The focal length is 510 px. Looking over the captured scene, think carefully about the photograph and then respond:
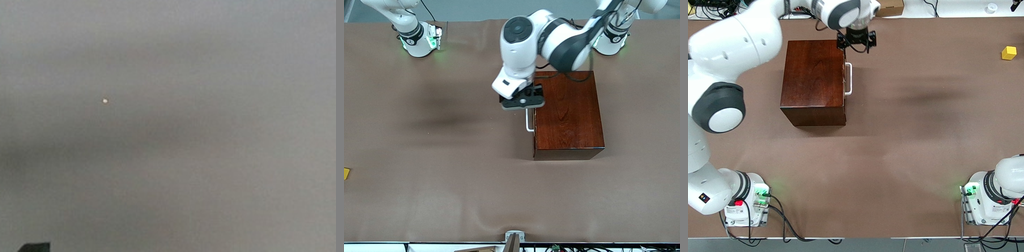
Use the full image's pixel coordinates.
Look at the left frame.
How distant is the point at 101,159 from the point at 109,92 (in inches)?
3.34

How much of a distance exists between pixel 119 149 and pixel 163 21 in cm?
16.3

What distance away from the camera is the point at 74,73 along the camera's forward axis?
605mm

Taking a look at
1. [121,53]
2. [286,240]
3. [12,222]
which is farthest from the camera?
[12,222]

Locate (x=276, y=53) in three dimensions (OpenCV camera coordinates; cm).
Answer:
(12.4, -8.3, 56.4)

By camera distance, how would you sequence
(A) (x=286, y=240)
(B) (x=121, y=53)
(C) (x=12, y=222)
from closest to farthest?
1. (B) (x=121, y=53)
2. (A) (x=286, y=240)
3. (C) (x=12, y=222)

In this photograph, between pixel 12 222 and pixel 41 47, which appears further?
pixel 12 222

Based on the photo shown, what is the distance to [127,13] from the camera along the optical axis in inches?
22.66

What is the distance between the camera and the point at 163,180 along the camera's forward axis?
2.063 feet

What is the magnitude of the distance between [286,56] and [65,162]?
0.293 metres

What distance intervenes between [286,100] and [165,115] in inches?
5.66

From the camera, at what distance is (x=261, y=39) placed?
562 mm

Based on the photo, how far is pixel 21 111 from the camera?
628mm

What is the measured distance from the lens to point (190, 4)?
562 mm

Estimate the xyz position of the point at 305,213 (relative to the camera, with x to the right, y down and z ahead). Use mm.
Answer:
(167, 107, 616)

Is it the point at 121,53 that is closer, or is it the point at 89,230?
the point at 121,53

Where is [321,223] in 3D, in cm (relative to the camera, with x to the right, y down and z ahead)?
(18.7, 12.0, 61.8)

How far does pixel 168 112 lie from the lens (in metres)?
0.603

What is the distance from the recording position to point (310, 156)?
1.950 feet

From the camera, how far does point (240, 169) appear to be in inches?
24.06

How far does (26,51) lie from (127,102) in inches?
5.12
